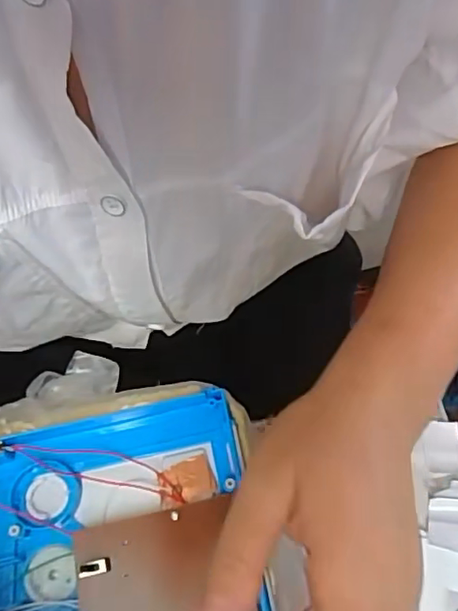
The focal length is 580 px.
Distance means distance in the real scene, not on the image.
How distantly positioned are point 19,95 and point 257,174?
10.1 centimetres

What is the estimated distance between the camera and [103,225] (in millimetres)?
266

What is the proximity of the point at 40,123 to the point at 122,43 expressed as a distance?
0.046 meters

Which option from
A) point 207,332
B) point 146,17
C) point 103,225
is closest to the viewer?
point 146,17

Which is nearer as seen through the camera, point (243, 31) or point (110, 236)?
point (243, 31)

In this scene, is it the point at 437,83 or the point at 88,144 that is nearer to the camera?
the point at 88,144

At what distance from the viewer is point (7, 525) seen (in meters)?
0.273

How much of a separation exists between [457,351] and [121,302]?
169 millimetres

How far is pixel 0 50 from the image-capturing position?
0.209 m

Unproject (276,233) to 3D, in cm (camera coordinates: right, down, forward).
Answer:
(2.6, -3.8, 30.5)

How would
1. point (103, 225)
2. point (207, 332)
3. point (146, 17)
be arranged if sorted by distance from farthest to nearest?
point (207, 332) > point (103, 225) > point (146, 17)

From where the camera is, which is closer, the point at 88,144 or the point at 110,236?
the point at 88,144

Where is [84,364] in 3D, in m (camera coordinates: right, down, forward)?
(-0.080, 0.033, 0.328)

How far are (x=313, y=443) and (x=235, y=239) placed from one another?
115mm

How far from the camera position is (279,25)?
0.222 metres

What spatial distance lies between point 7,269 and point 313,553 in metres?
0.185

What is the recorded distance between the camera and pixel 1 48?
0.685 feet

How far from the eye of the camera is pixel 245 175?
0.258m

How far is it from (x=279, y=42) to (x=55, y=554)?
9.62 inches

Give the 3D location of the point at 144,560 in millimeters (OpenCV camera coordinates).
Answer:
(-37, 113, 258)

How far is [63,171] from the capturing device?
9.75 inches

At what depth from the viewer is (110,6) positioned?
0.668 ft

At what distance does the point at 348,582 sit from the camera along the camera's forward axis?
19.2 cm
